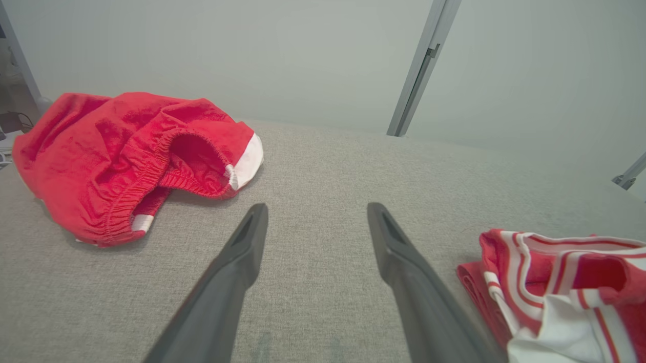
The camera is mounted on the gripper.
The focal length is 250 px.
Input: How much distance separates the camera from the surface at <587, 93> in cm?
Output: 73.7
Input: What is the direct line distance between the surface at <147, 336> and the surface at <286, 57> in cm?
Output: 62.5
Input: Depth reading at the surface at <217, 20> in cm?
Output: 57.1
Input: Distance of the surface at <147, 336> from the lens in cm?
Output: 15.0
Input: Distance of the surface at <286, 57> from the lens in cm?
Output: 62.8
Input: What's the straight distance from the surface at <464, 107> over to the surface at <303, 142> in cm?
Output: 61.3
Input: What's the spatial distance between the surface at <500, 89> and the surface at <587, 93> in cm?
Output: 29.5
